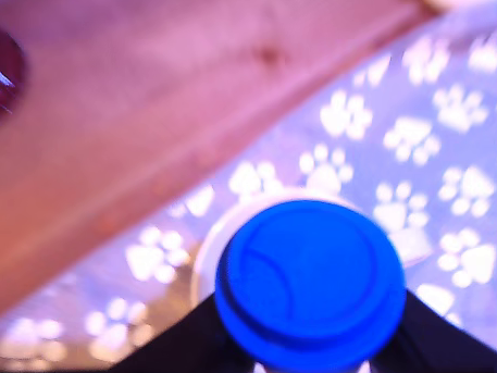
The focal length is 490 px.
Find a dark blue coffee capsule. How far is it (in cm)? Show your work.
Position in the image: (310, 286)
Edges: (240, 227), (381, 348)
Size in the image = √((381 - 240)² + (348 - 227)²) = 186 px
True size ≈ 3.2 cm
Distance from the camera = focal length × true size / size in the image = 490 × 3.2 / 186 = 8.4 cm
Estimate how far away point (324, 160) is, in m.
0.300
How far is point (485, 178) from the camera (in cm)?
30.1
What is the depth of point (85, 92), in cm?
31.6
